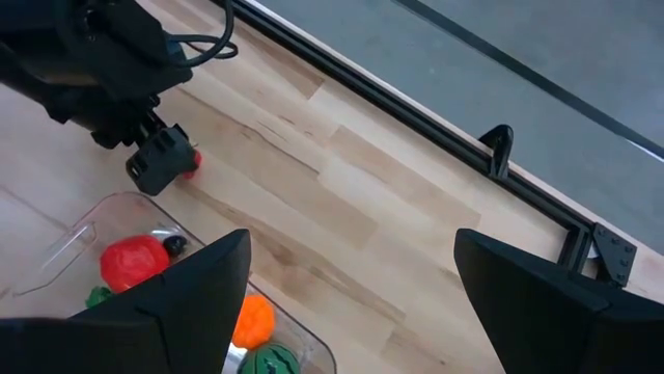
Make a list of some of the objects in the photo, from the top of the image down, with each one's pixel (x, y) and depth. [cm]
1. black olive: [174, 246], 37.2 cm
2. red toy tomato: [129, 262], 32.5 cm
3. clear plastic container: [65, 275], 36.3 cm
4. orange toy pumpkin: [255, 324], 33.8 cm

